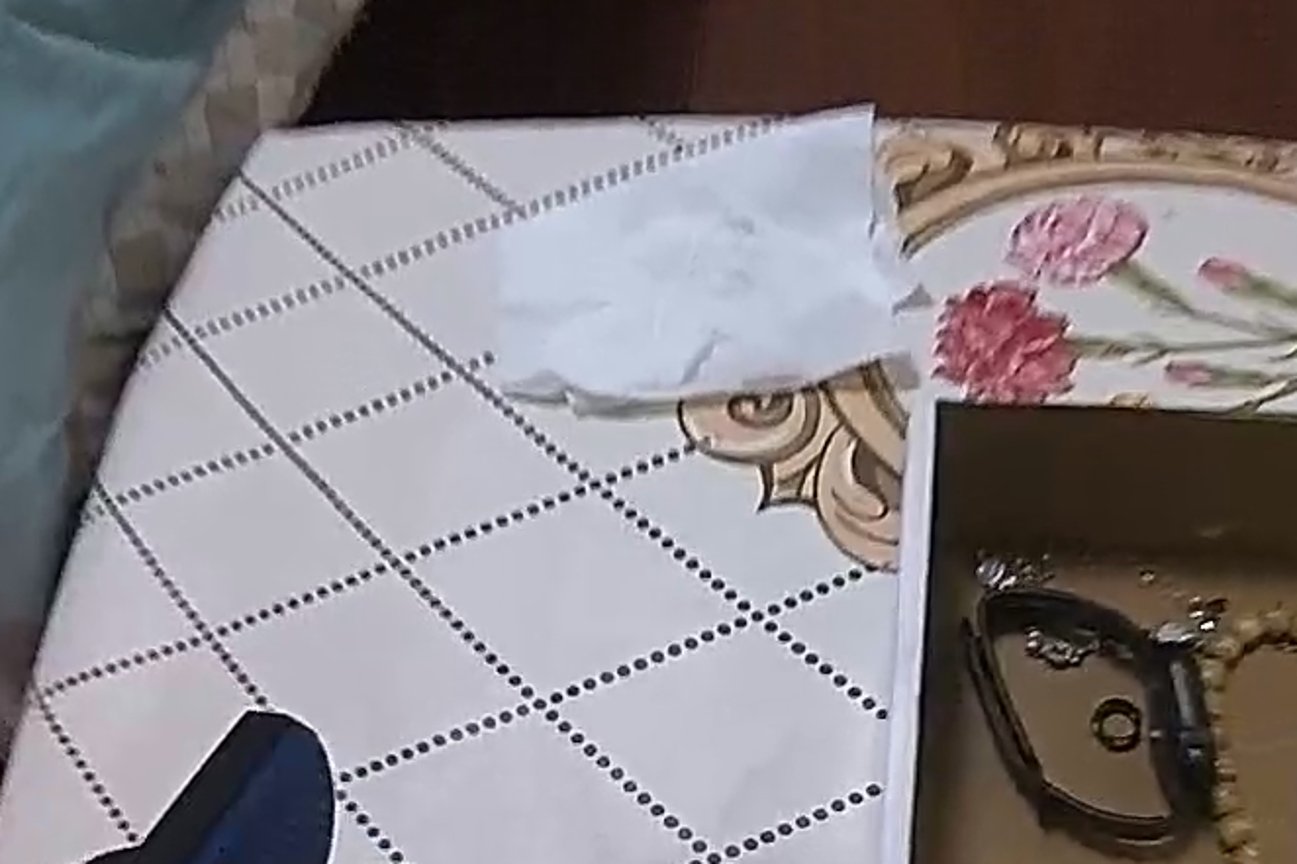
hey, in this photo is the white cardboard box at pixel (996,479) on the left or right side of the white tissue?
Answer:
Right.
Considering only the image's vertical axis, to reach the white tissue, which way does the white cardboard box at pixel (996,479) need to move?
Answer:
Up.
